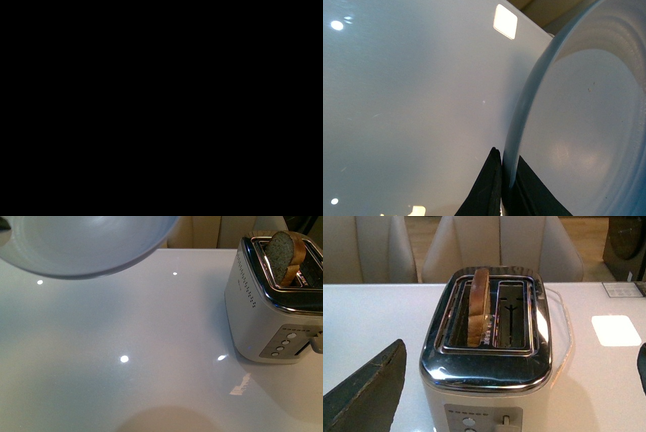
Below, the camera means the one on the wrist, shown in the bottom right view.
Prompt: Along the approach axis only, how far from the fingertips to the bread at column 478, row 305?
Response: 212 mm

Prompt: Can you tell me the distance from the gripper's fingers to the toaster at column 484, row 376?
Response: 200 mm

